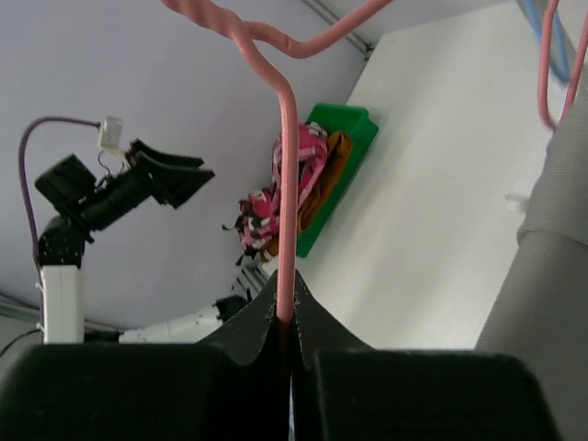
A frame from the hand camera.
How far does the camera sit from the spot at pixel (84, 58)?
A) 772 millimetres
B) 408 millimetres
A) 772 millimetres
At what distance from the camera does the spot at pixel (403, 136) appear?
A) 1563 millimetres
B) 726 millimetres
B) 726 millimetres
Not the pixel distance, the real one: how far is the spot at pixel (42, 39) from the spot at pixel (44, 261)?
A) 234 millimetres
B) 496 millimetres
B) 496 millimetres
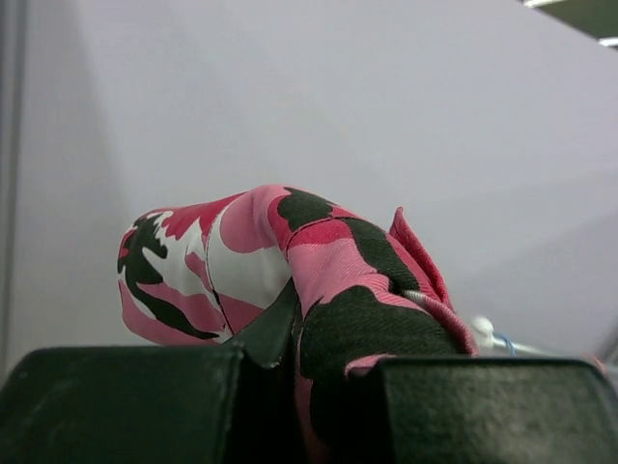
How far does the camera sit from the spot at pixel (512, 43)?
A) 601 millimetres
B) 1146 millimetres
A) 601 millimetres
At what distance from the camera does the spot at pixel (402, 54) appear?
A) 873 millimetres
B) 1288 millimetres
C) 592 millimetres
C) 592 millimetres
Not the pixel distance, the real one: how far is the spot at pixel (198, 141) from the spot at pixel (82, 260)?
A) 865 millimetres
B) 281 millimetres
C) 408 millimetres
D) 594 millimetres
B) 281 millimetres
